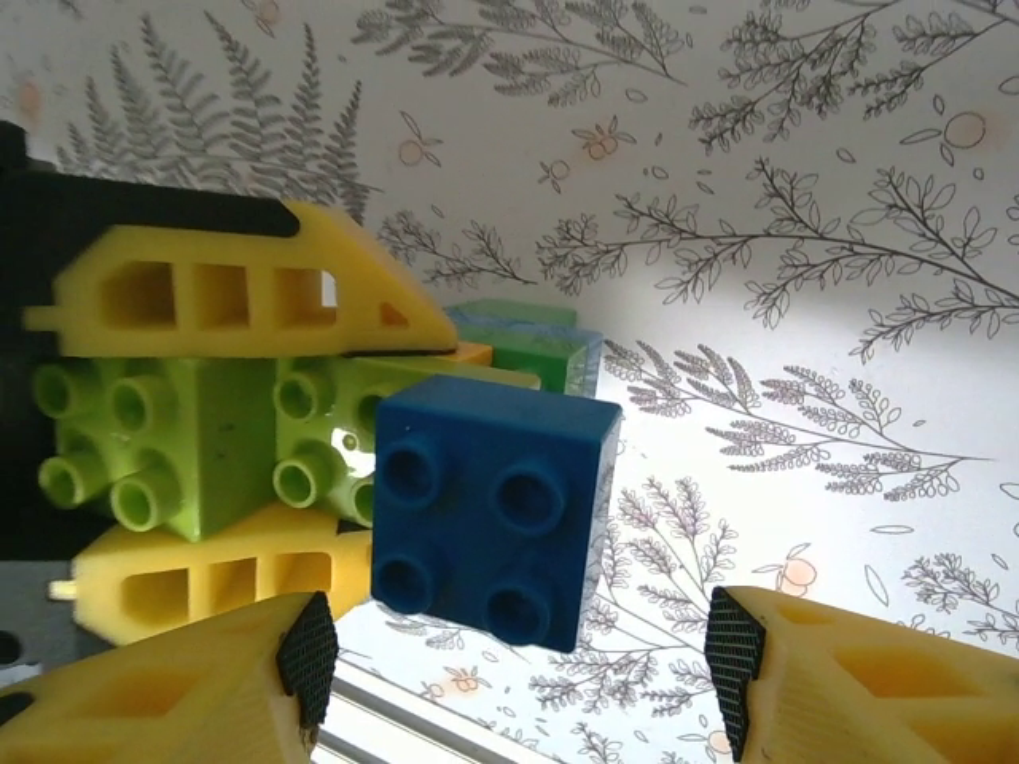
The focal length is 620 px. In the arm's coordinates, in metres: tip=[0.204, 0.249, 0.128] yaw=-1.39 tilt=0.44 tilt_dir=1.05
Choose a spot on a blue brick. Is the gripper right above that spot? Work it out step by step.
Blue brick: pixel (495, 510)
Going straight down, the gripper lands at: (522, 618)
Gap right in the image ≈ 0.001 m
Gap up in the image ≈ 0.020 m
Image right, in the arm's axes = (cos(yaw), sin(yaw)) = (cos(-1.39), sin(-1.39)) = (0.180, -0.984)
Image up, in the arm's axes = (-sin(yaw), cos(yaw)) = (0.984, 0.180)
Move = gap right × image right + gap up × image up = 0.001 × (0.180, -0.984) + 0.020 × (0.984, 0.180) = (0.020, 0.003) m
Target = tip + move = (0.204, 0.249) + (0.020, 0.003) = (0.224, 0.252) m
Length of the move = √(0.020² + 0.003²) = 0.02022 m
Lined up (within 0.02 m)? 0.02022 ≥ 0.02, so no
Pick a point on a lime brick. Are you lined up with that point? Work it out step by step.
Lime brick: pixel (177, 438)
Going straight down, the gripper lands at: (522, 618)
Gap right in the image ≈ -0.056 m
Gap up in the image ≈ 0.026 m
Image right, in the arm's axes = (cos(yaw), sin(yaw)) = (cos(-1.39), sin(-1.39)) = (0.180, -0.984)
Image up, in the arm's axes = (-sin(yaw), cos(yaw)) = (0.984, 0.180)
Move = gap right × image right + gap up × image up = -0.056 × (0.180, -0.984) + 0.026 × (0.984, 0.180) = (0.016, 0.060) m
Target = tip + move = (0.204, 0.249) + (0.016, 0.060) = (0.220, 0.309) m
Length of the move = √(0.016² + 0.060²) = 0.062 m
Lined up (within 0.02 m)? 0.062 ≥ 0.02, so no
